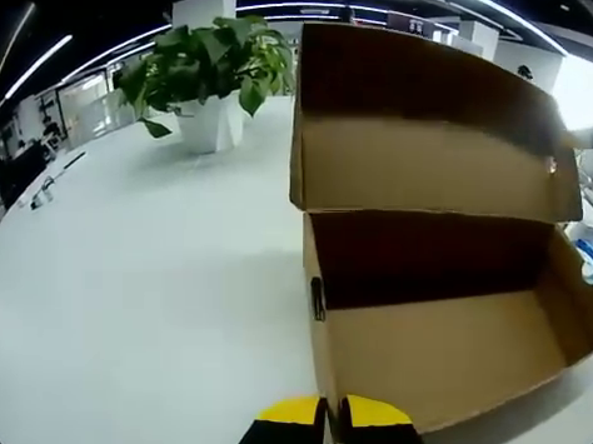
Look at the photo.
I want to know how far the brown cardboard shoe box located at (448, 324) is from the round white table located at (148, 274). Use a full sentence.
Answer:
The brown cardboard shoe box located at (448, 324) and the round white table located at (148, 274) sit about 0.324 metres from each other.
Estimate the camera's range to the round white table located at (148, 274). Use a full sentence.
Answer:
The round white table located at (148, 274) has a depth from the camera of 0.276 metres.
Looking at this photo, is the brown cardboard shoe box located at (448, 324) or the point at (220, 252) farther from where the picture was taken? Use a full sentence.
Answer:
Of the pair the brown cardboard shoe box located at (448, 324) and the point at (220, 252), the one farther out is the point at (220, 252).
